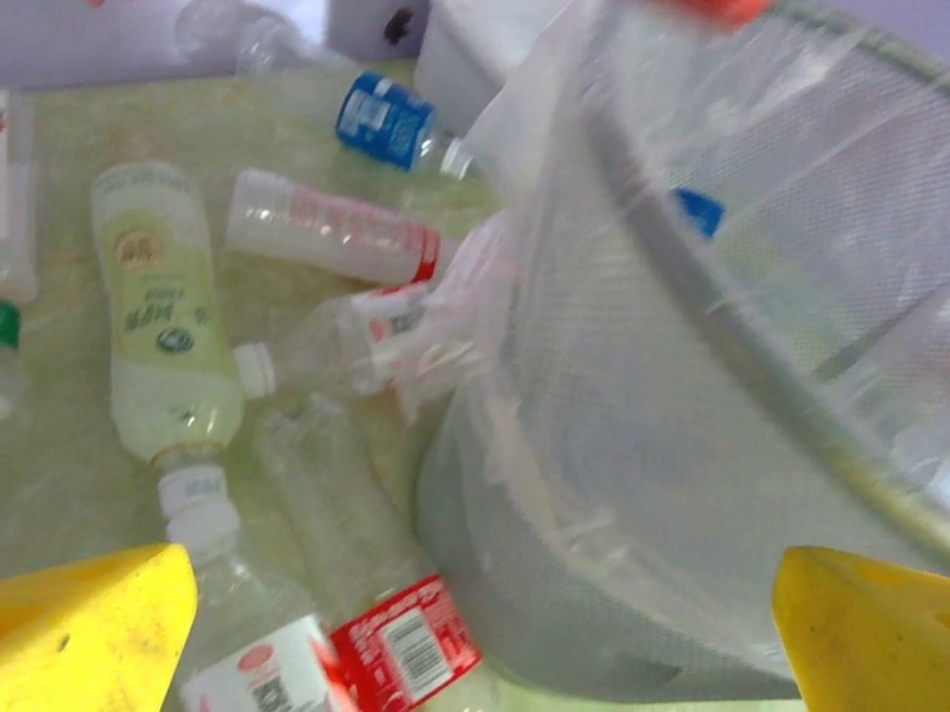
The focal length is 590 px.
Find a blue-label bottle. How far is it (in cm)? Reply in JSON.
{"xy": [385, 117], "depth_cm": 47.8}
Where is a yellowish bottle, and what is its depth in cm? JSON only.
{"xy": [158, 335], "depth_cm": 30.1}
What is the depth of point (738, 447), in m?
0.125
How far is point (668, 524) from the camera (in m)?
0.150
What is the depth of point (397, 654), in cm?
26.2
